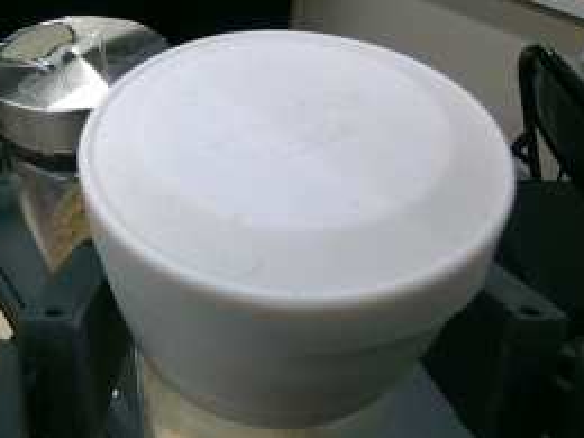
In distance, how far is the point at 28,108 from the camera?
130 mm

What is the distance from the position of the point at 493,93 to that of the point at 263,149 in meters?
1.612

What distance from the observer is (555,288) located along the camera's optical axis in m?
1.000

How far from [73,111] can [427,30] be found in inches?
61.87

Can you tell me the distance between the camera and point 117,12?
1.374m

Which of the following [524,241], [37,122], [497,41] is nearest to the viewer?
[37,122]

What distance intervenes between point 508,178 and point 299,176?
2.6cm

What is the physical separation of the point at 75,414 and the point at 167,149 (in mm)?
41

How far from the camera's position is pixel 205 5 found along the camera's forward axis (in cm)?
156.2

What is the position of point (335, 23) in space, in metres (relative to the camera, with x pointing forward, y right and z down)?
(1.740, 0.144, -0.676)

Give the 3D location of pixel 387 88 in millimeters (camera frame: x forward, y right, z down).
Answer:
(76, 14, -19)

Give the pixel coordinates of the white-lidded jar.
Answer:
(293, 241)

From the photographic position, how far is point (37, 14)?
48.06 inches

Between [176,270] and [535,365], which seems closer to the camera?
[176,270]

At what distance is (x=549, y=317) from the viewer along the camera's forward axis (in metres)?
0.073

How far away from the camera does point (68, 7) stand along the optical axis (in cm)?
126.6

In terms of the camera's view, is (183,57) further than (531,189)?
No

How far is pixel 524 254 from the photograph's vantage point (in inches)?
41.54
